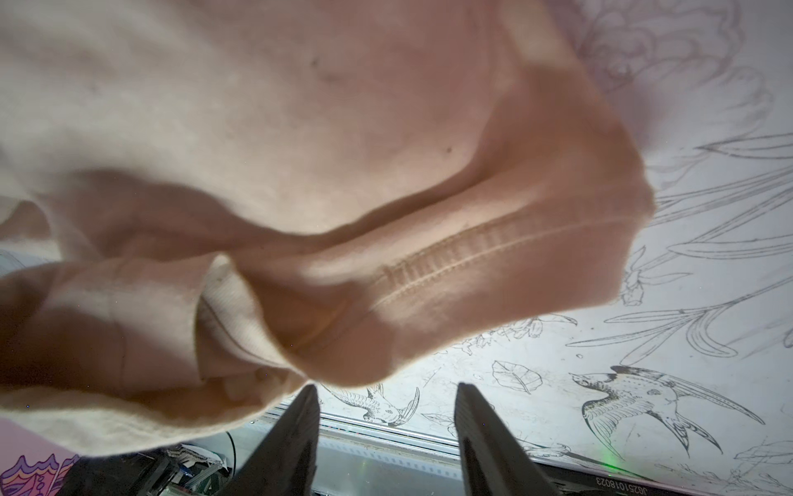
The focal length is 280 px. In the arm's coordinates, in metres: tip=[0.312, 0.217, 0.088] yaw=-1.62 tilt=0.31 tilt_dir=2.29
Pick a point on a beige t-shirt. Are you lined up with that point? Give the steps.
Beige t-shirt: pixel (309, 187)
Where the gripper would land: (423, 248)
Error right in the image ≈ -0.028 m
Error up in the image ≈ 0.062 m
Image right, in the arm's axes = (cos(yaw), sin(yaw)) = (cos(-1.62), sin(-1.62)) = (-0.049, -0.999)
Image up, in the arm's axes = (-sin(yaw), cos(yaw)) = (0.999, -0.049)
Move = error right * image right + error up * image up = -0.028 * (-0.049, -0.999) + 0.062 * (0.999, -0.049) = (0.063, 0.025) m
Target = tip + move = (0.312, 0.217) + (0.063, 0.025) = (0.375, 0.242) m
Distance to move = sqrt(0.063^2 + 0.025^2) = 0.068 m
Lined up (within 0.02 m)? 0.068 >= 0.02, so no
